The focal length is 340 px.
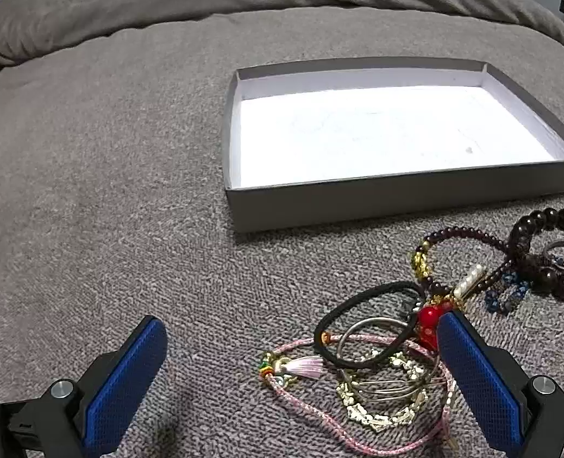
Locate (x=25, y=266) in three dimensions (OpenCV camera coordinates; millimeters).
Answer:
(-203, 30, 206)

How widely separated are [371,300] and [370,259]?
1.04 inches

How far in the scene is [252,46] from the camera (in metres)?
0.45

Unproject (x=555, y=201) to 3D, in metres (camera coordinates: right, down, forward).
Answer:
(0.218, -0.021, 0.202)

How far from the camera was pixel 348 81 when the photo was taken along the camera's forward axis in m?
0.32

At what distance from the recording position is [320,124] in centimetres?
28.4

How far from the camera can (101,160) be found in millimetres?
289

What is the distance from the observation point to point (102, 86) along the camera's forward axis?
1.374ft

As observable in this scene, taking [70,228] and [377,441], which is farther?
[70,228]

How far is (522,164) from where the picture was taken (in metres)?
0.18

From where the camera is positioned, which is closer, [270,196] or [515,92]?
[270,196]

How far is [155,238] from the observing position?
0.709ft

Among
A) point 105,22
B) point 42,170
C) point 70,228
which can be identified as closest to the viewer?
point 70,228

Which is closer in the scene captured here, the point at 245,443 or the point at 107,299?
the point at 245,443

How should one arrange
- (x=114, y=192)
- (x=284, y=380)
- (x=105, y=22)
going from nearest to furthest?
(x=284, y=380)
(x=114, y=192)
(x=105, y=22)

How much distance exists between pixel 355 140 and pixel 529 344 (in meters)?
0.20

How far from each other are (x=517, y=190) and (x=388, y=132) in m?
0.12

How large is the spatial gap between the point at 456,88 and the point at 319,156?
208mm

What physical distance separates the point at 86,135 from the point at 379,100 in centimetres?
32.3

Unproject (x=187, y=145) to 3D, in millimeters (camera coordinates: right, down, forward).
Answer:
(-85, -74, 287)

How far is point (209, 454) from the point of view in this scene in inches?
4.70

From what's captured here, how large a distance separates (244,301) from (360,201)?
0.09 meters

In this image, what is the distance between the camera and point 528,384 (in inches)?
2.38
